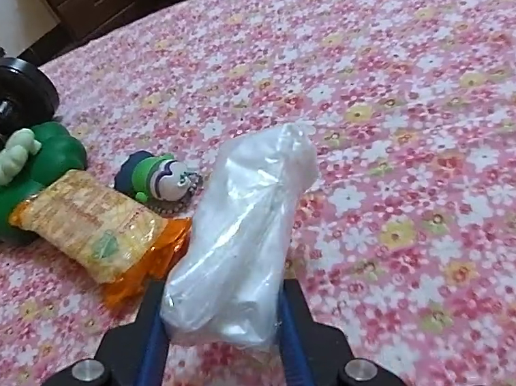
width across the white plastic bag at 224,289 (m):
0.028
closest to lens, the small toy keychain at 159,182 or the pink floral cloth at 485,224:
pink floral cloth
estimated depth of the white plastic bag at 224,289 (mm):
106
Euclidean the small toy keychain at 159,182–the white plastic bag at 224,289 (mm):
97
